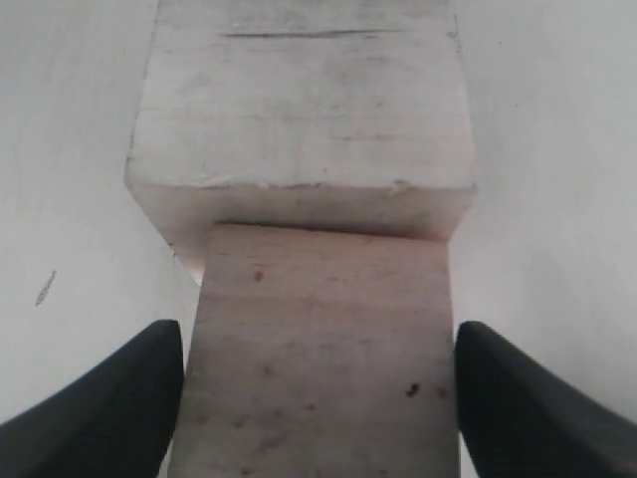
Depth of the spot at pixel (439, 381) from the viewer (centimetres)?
10.3 centimetres.

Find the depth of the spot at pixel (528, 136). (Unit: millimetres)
210 millimetres.

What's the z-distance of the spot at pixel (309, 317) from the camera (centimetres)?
10.8 centimetres.

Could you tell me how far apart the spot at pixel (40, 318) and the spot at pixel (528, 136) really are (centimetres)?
20.5 centimetres.

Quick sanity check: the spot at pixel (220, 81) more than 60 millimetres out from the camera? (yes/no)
Yes.

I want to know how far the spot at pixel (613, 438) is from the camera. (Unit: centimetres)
7.1 centimetres.

